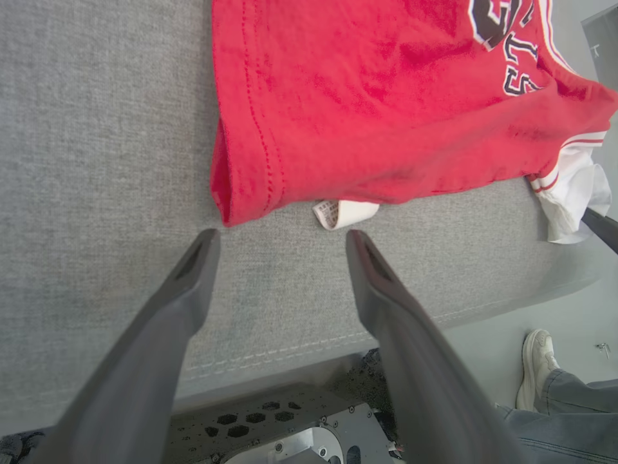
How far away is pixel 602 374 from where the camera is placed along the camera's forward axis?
1.388 m

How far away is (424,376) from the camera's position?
0.065m

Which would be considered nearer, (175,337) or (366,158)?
(175,337)

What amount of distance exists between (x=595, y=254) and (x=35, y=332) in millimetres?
548

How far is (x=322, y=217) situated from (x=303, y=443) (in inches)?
13.39

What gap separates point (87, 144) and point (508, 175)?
0.855 feet

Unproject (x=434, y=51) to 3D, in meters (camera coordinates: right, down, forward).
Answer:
(0.069, -0.100, 0.176)

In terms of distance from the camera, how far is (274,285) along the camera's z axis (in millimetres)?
145

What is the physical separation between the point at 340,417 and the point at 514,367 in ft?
2.577

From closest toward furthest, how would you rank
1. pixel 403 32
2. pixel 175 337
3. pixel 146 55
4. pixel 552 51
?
pixel 175 337 → pixel 146 55 → pixel 403 32 → pixel 552 51

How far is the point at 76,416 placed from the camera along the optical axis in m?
0.050

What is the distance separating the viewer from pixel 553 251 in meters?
0.328

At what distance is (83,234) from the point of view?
0.098 meters

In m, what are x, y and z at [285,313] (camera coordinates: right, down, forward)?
(-0.011, 0.039, 0.151)

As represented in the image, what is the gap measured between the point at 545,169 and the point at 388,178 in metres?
0.196

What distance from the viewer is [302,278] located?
0.153 metres

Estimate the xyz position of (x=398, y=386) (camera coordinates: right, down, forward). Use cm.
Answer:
(1.9, 3.3, 7.1)

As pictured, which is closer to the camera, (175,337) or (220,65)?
(175,337)

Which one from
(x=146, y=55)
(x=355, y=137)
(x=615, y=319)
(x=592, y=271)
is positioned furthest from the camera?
(x=615, y=319)

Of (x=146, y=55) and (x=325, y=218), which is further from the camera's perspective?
(x=325, y=218)

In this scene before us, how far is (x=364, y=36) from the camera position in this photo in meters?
0.155

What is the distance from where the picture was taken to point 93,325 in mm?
104

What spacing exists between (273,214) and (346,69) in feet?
0.243
